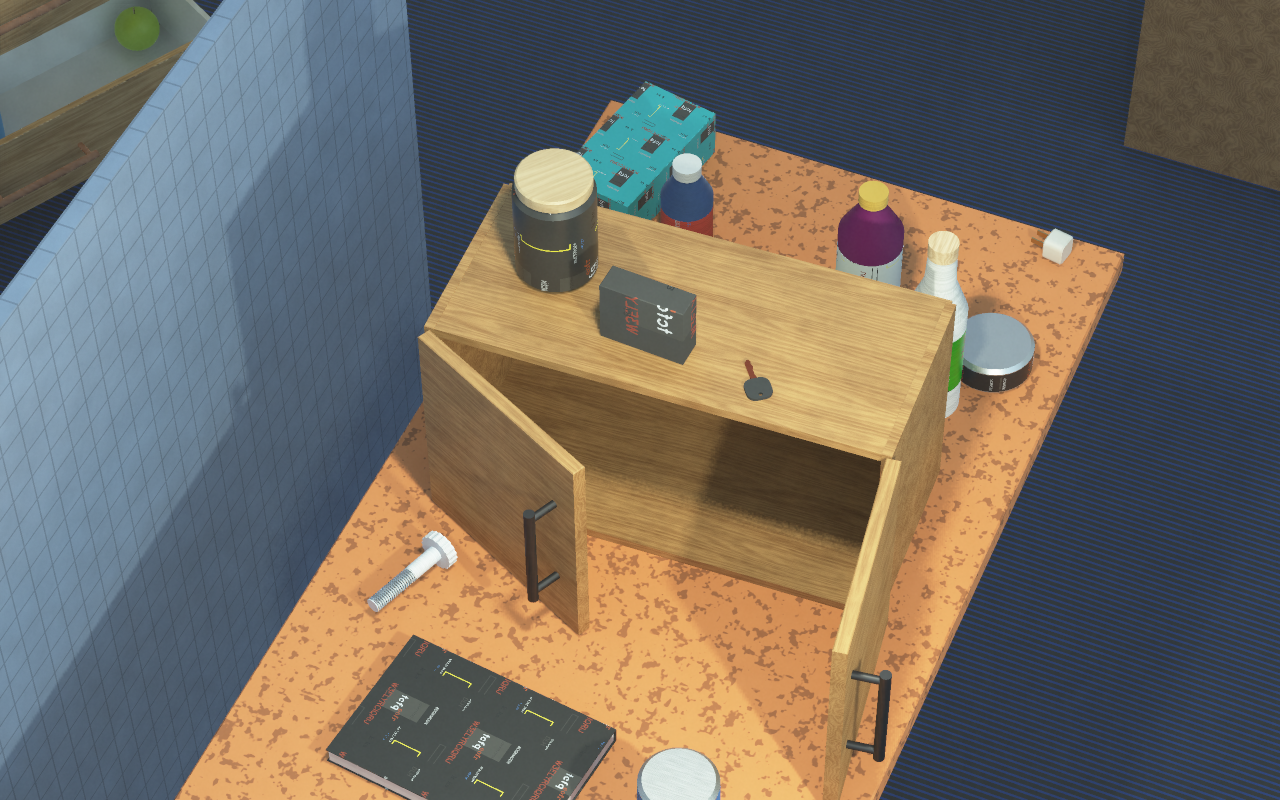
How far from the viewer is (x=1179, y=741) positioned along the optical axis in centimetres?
416.7

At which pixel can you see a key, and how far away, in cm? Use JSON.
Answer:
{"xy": [756, 385], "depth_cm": 301.2}

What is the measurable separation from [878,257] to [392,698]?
2.197ft

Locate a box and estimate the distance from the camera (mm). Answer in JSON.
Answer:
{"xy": [647, 315], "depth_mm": 3003}

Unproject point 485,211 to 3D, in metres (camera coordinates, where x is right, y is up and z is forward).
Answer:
(-0.225, 0.275, 4.782)

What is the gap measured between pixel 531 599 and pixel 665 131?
64.0cm

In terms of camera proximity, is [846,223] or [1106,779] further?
[1106,779]

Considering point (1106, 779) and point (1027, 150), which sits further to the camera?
point (1027, 150)

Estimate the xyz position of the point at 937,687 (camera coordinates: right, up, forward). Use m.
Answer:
(0.383, -0.370, 4.224)

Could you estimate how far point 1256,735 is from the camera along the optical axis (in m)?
4.173

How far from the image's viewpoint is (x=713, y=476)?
325.0 centimetres

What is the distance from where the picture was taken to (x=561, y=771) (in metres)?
3.013

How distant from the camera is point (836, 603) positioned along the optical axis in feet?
10.336

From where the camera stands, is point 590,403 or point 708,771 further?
point 590,403

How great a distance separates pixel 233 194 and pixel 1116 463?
1559mm

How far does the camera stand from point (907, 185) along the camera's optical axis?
4.810m

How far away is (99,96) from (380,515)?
1480 mm

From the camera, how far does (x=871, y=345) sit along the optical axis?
304.7cm

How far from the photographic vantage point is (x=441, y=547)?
10.373ft
